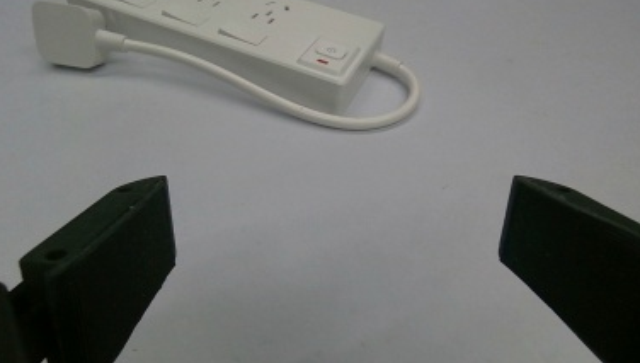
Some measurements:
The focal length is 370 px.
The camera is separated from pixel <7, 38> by 24.9cm.
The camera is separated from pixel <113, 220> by 7.1cm.
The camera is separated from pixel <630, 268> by 6.7cm.
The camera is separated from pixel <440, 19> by 33.5cm.
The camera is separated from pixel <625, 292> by 6.8cm.
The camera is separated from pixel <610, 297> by 7.0cm.
